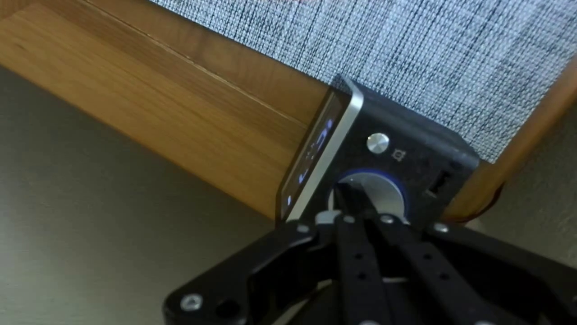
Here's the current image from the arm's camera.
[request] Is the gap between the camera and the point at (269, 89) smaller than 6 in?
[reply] no
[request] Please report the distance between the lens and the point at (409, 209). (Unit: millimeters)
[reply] Approximately 164 mm.
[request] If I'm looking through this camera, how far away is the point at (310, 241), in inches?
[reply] Its depth is about 4.6 in.
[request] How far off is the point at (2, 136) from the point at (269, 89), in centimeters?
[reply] Just about 26.0 cm.
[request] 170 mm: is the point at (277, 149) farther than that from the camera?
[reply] yes
